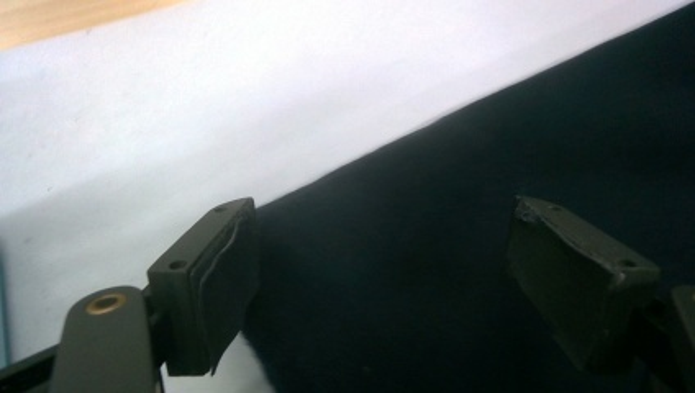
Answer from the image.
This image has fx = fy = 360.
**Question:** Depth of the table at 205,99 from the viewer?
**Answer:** It's about 16.1 cm away.

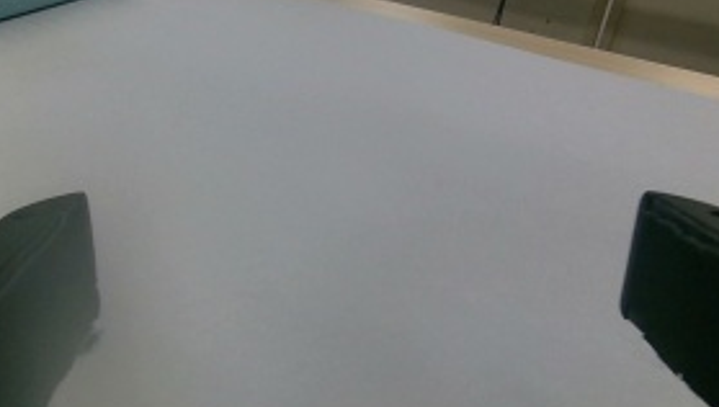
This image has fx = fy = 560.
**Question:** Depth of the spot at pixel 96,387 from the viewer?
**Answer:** It's about 16.8 cm away.

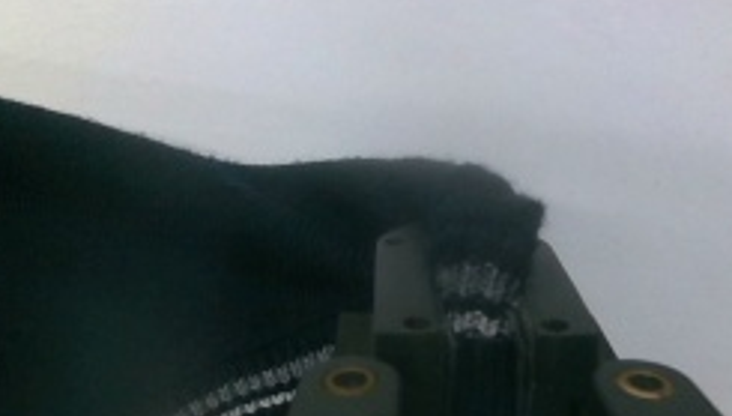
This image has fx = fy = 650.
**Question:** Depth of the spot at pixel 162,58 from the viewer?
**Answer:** It's about 20.8 cm away.

